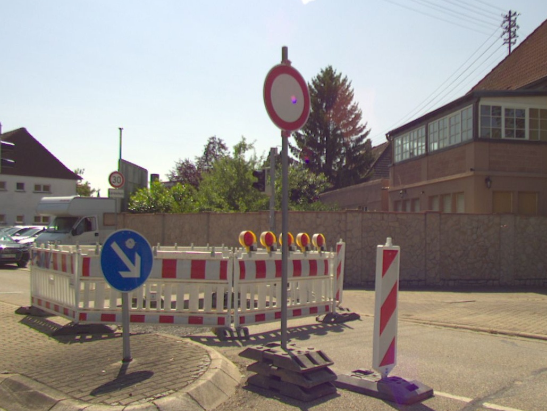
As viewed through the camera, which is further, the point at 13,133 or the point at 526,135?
the point at 13,133

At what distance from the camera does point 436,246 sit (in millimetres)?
14873

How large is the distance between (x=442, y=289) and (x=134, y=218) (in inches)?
421

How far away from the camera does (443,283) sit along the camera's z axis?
1488 cm

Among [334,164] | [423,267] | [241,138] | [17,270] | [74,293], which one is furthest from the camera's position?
[334,164]

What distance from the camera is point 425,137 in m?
20.4

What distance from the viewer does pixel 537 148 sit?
17.0 meters

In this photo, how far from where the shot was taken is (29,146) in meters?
50.8

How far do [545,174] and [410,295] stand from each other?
7.90 meters

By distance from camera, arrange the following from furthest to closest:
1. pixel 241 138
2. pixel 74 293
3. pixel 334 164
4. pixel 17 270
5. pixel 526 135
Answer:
pixel 334 164 → pixel 241 138 → pixel 17 270 → pixel 526 135 → pixel 74 293

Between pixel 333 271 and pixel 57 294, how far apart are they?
4.16m

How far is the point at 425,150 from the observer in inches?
802

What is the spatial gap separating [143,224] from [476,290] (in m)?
11.0

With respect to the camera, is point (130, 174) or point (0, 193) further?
point (0, 193)

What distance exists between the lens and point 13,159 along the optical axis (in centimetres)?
4986

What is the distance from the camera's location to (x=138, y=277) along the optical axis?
5.33 metres

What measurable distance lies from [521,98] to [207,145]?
2244 centimetres

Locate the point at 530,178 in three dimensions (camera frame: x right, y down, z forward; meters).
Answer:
(8.45, -0.86, 16.84)

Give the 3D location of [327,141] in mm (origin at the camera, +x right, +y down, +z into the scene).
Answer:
(4990, -5551, 47663)

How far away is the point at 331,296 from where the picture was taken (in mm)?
8642

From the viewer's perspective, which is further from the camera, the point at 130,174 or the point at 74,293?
the point at 130,174

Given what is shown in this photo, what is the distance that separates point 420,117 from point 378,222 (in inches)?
285

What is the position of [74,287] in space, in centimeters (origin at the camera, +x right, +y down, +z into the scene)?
(-266, 107, 736)
